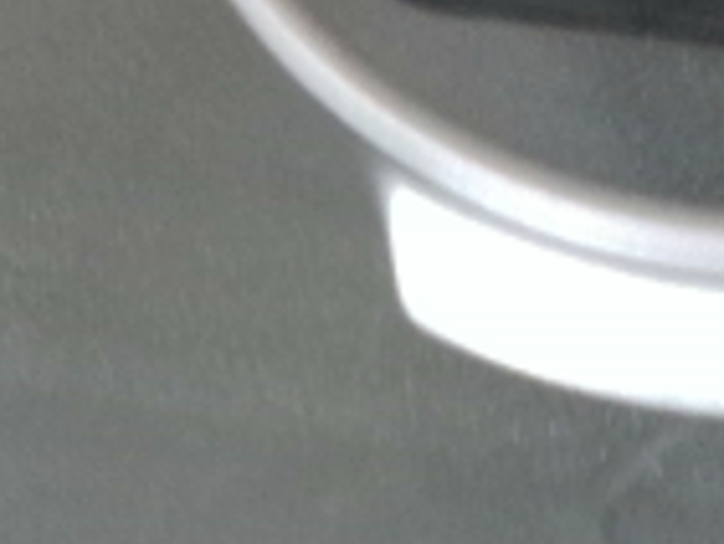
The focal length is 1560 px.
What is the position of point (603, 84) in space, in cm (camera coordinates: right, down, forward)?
(6.1, -4.8, 41.2)

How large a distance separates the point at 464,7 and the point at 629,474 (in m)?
0.115

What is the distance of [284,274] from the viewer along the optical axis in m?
0.395

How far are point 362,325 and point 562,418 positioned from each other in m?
0.054

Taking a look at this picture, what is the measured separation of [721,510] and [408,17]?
0.530ft

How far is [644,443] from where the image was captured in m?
0.360

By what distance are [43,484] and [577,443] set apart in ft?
0.413

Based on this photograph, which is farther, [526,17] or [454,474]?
[454,474]

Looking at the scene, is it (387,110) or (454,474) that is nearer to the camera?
(387,110)

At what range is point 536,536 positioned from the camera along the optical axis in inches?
13.78

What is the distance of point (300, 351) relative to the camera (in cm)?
38.2

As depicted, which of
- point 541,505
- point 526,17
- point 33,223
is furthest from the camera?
point 33,223

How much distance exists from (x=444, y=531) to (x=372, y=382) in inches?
1.66

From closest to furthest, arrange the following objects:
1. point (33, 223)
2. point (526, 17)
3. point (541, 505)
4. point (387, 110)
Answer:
point (387, 110) → point (526, 17) → point (541, 505) → point (33, 223)

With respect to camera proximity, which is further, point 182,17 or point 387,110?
point 182,17

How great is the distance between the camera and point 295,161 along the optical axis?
414mm

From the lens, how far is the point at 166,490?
366 mm

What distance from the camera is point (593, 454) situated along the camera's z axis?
14.14 inches

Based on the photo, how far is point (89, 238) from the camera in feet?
1.327

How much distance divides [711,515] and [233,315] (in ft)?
0.404

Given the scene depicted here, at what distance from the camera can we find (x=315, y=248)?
1.307 ft

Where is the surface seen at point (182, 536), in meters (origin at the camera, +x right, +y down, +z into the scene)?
(-0.042, 0.061, 0.359)

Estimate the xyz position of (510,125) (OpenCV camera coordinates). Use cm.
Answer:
(3.8, -3.7, 41.0)
